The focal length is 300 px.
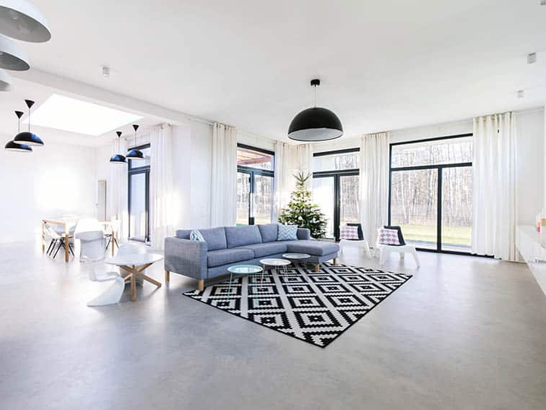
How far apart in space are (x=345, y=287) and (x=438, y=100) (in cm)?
395

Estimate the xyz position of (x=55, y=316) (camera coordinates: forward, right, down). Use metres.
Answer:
(2.98, -2.24, 1.14)

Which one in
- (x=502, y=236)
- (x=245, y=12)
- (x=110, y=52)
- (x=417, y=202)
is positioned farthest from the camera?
(x=417, y=202)

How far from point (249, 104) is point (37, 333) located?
481cm

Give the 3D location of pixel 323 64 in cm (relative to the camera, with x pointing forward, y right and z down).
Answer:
(413, 70, -195)

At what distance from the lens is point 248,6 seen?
2918mm

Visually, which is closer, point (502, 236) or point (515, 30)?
point (515, 30)

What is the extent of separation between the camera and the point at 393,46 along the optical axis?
12.0ft

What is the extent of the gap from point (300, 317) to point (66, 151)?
9.83m

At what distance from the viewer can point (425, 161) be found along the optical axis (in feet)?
24.4

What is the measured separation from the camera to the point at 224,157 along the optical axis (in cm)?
729

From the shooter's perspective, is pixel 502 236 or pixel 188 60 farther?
pixel 502 236

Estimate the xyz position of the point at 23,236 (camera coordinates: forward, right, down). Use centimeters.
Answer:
(846, -731, 93)

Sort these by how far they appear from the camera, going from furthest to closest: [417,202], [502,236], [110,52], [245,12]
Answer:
[417,202] > [502,236] > [110,52] > [245,12]

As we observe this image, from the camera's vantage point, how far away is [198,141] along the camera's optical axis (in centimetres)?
686

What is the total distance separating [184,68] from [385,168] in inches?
218

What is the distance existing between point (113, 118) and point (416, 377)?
8194 mm

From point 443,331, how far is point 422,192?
5352mm

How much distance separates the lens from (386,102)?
5.62 m

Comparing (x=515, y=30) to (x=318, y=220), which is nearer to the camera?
(x=515, y=30)

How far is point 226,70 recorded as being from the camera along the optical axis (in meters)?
4.35

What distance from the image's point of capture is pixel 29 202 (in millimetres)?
8609

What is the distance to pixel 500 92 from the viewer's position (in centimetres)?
515
